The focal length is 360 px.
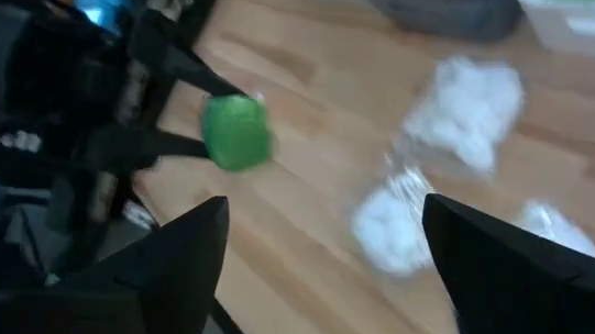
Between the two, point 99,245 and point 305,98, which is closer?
point 305,98

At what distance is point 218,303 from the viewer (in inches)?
17.69

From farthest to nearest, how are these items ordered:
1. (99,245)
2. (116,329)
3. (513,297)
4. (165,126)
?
(99,245) > (165,126) > (513,297) > (116,329)

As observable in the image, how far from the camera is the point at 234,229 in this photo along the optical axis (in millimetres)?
461

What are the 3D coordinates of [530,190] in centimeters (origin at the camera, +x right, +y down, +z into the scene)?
(18.1, 1.8, 27.7)

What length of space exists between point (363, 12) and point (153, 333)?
416 mm

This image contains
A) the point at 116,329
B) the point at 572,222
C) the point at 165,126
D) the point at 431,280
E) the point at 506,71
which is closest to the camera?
the point at 116,329

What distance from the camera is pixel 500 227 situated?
84mm

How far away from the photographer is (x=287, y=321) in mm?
384

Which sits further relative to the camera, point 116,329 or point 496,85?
point 496,85

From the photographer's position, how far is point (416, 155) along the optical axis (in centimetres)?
33.7

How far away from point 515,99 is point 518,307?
254mm

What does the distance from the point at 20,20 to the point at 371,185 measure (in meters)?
0.294

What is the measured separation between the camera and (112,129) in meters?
0.200

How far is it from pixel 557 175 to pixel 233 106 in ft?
0.802

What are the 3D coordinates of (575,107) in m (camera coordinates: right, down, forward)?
(0.212, -0.046, 0.269)

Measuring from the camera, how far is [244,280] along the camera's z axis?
1.415ft

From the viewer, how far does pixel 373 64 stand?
0.388 meters

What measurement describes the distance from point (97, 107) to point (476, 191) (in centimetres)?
28.7

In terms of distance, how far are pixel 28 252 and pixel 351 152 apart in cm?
359.0

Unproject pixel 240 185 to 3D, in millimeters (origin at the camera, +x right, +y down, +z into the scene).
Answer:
(-75, 23, 473)

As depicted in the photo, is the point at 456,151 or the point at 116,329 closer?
the point at 116,329

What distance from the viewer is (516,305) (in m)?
0.075
